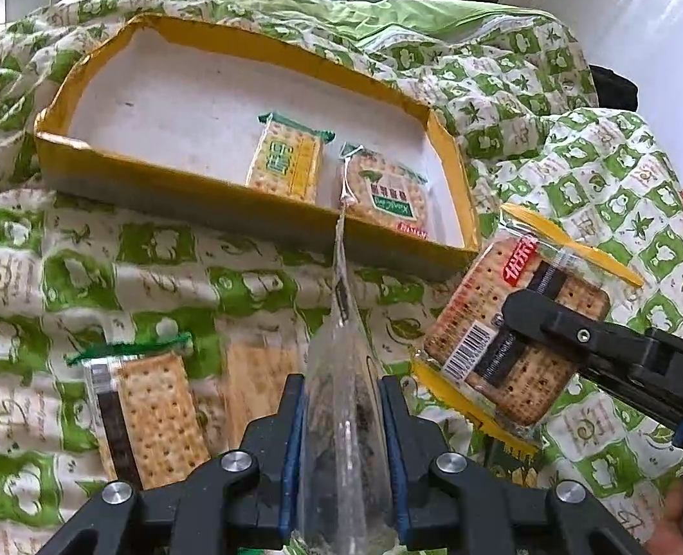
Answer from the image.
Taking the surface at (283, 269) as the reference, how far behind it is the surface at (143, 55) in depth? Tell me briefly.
About 1.7 in.
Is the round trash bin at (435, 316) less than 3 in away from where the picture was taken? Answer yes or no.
I can't tell, because I don't see any round trash bin.
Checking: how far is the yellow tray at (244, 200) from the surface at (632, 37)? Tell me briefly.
Close to 40.9 in.
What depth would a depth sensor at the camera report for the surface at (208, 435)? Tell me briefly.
Looks like 6.5 in.
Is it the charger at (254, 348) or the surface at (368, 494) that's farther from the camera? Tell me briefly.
I can't tell, because I don't see any charger.
